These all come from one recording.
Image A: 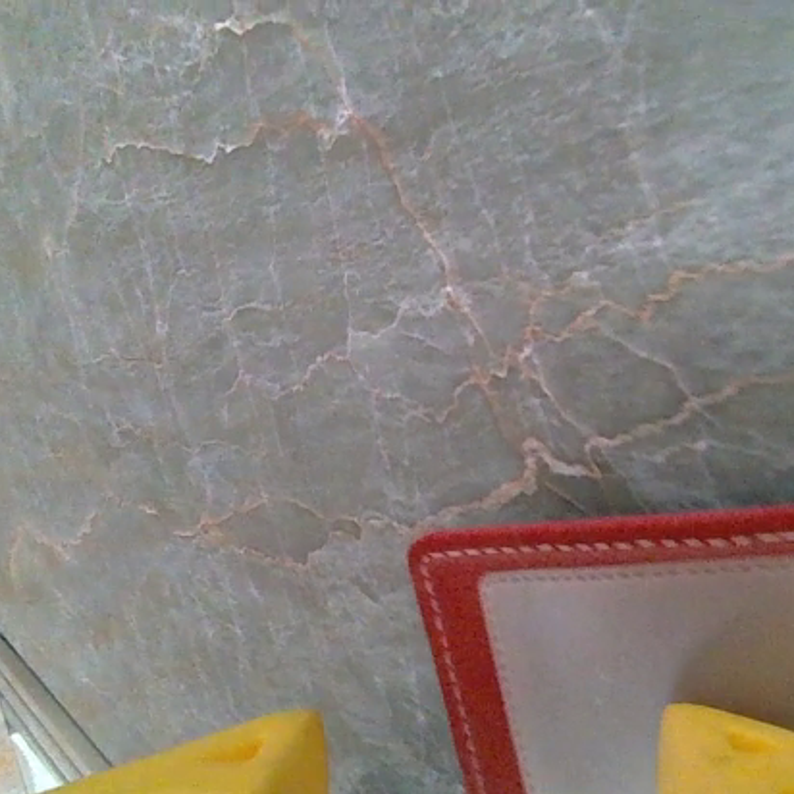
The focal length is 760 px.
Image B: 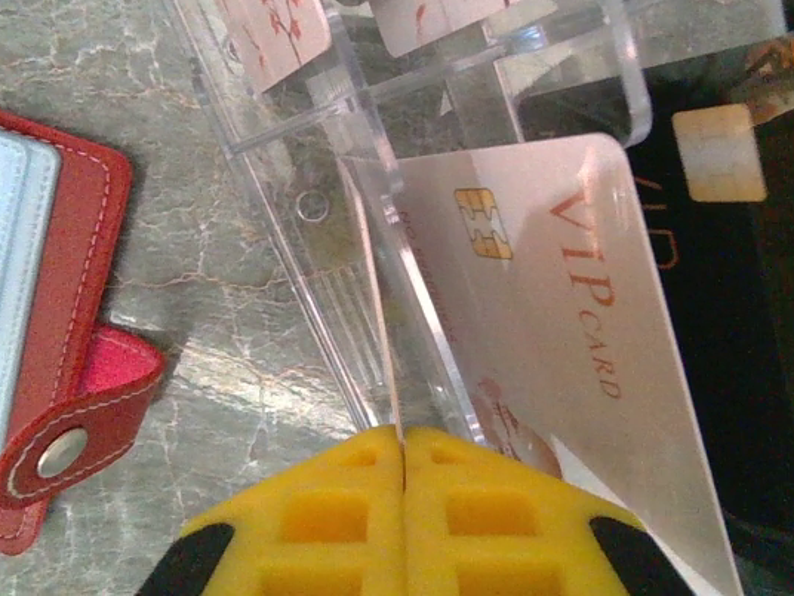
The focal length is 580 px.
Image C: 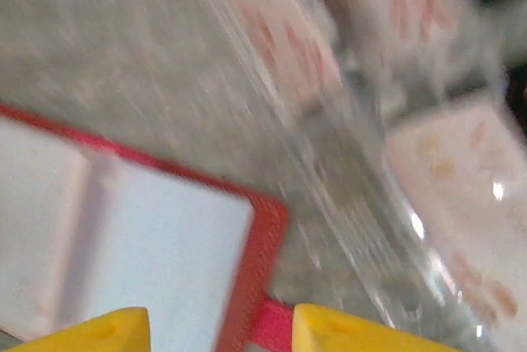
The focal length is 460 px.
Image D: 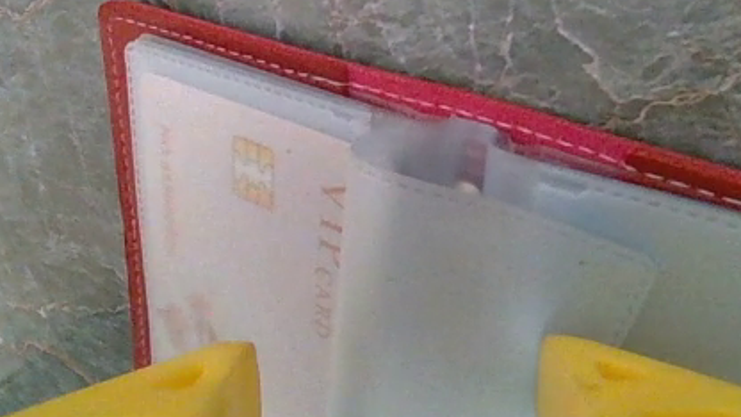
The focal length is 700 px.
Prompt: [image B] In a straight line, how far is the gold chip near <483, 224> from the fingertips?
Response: 39mm

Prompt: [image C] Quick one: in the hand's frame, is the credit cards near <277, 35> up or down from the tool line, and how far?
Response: up: 41mm

